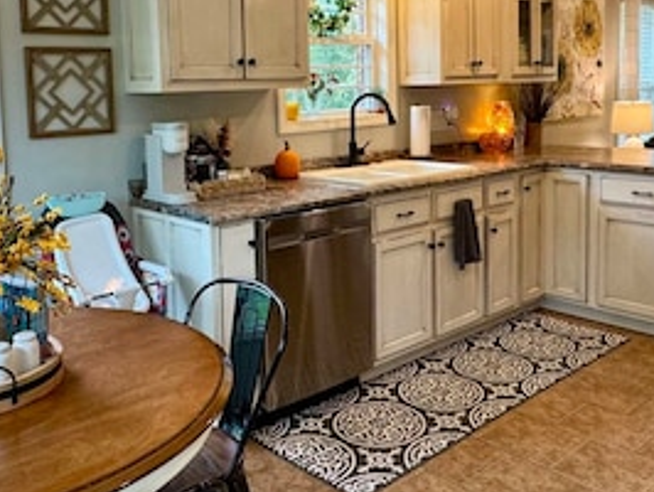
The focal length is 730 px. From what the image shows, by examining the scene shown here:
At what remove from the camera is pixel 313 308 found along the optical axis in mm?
3109

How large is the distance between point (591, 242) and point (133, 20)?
9.04 ft

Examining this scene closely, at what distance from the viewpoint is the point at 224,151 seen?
3417 millimetres

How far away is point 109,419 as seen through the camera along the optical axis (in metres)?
1.48

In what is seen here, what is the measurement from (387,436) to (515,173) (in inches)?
68.5

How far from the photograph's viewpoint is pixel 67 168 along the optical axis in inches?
118

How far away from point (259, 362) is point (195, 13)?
157 centimetres

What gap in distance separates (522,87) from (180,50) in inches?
118

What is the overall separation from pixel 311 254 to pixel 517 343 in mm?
1483

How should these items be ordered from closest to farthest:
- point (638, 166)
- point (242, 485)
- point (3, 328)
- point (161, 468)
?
point (161, 468)
point (3, 328)
point (242, 485)
point (638, 166)

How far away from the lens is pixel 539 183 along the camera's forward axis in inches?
169

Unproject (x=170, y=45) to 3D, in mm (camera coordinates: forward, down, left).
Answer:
(2848, -820, 637)

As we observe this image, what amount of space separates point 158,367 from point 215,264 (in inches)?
43.0

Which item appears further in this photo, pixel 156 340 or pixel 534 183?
pixel 534 183

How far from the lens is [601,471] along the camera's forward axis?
2783 mm

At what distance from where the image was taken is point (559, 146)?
5497mm

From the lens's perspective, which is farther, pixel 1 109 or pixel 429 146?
pixel 429 146

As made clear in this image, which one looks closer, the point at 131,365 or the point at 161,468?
the point at 161,468

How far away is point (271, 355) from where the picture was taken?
2.99m

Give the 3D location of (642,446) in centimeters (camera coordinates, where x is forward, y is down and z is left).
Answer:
(294, 74, -120)

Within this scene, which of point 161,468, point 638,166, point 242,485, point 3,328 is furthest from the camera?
point 638,166

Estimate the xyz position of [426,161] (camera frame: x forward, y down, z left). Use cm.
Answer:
(423, -51, -57)

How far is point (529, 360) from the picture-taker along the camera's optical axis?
374cm
